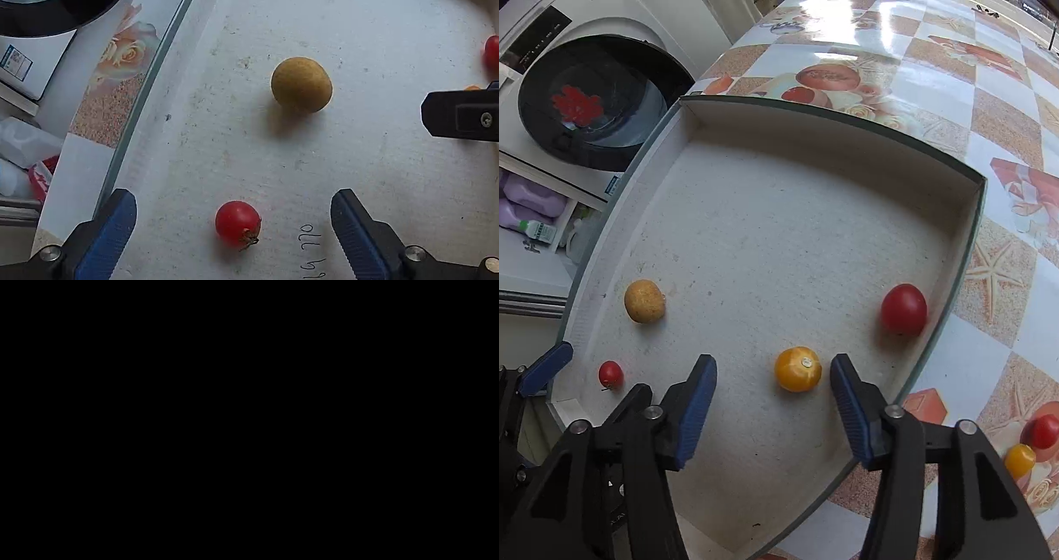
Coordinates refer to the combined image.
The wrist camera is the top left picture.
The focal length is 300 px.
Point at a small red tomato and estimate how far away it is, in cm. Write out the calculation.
Position in the image: (237, 223)
Edge pixels: (214, 225), (261, 225)
Size in pixels = 261 - 214 = 47 px
Real size: about 2.0 cm
Distance = focal length * real size / size in pixels = 300 * 2.0 / 47 = 12.8 cm
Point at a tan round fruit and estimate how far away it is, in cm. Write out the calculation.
Position in the image: (301, 85)
Edge pixels: (270, 85), (332, 85)
Size in pixels = 332 - 270 = 62 px
Real size: about 2.8 cm
Distance = focal length * real size / size in pixels = 300 * 2.8 / 62 = 13.5 cm
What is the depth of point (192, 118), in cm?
15.4
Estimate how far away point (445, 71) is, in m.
0.146
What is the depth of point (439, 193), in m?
0.124
